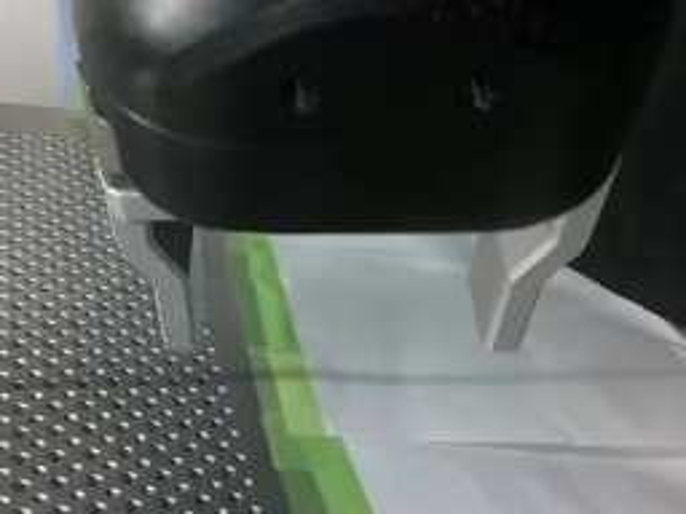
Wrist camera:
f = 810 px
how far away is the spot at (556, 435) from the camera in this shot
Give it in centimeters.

The spot at (556, 435) sits about 60.1 centimeters away.

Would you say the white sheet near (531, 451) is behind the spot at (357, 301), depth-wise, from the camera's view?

Nope

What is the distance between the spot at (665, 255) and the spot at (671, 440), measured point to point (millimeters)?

About 192 millimeters apart.

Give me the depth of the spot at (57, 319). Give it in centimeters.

Its depth is about 56.0 centimeters.

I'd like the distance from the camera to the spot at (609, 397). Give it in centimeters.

I'd say 65.2 centimeters.

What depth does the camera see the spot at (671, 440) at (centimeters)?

Depth: 62.6 centimeters.

